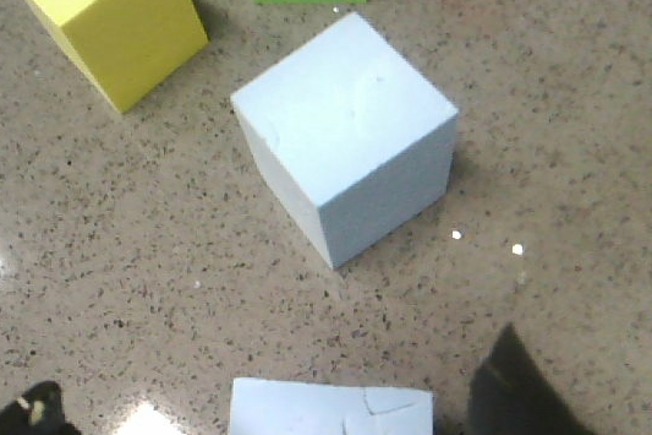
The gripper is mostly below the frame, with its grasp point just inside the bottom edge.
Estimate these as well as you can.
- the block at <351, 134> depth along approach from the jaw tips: 0.12m.
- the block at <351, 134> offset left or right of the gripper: Right 0.03m.
